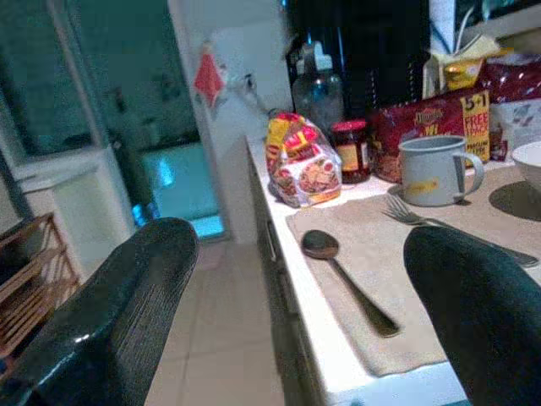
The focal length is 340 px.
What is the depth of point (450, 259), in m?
0.081
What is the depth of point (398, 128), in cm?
54.2
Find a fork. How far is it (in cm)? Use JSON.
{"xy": [397, 211], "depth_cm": 45.2}
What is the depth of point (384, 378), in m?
0.211
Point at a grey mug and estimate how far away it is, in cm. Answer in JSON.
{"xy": [433, 160], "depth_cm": 42.5}
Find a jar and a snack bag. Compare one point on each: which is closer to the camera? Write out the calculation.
Jar: at (350, 143), depth ≈ 58.7 cm
Snack bag: at (303, 164), depth ≈ 52.7 cm
Depths: 52.7 < 58.7
Closer to the camera: snack bag
